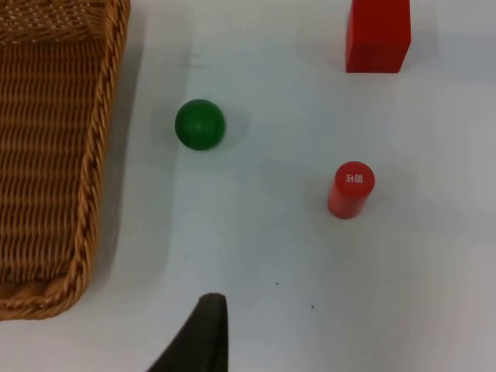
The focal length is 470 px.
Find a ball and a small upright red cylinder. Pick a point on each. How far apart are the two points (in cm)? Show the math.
Ball: at (200, 123), depth ≈ 39.6 cm
Small upright red cylinder: at (349, 191), depth ≈ 33.9 cm
Offset across the image ≈ 12.7 cm
Depth offset = 39.6 - 33.9 = 5.7 cm
Straight-line distance = √(offset across the image² + depth offset²) = √(12.7² + 5.7²) = 13.9 cm
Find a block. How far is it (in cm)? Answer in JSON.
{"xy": [377, 36], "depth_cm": 39.4}
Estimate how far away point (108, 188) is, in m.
0.422
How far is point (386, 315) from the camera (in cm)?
36.5
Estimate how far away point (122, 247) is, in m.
0.402
